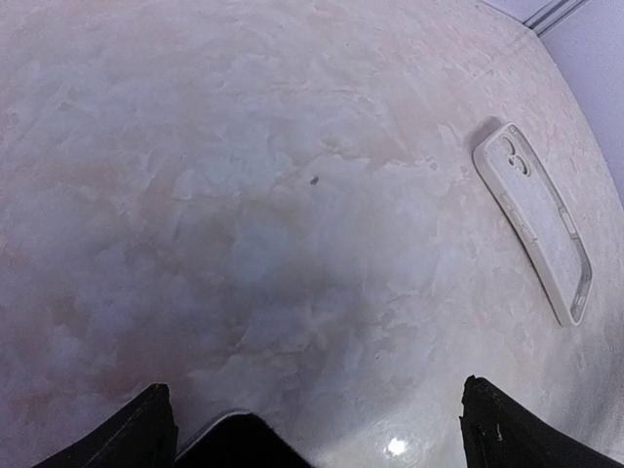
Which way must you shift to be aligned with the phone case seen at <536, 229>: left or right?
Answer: Hmm, right.
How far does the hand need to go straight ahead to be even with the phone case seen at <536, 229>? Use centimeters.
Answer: Roughly 12.4 cm ahead of the tips.
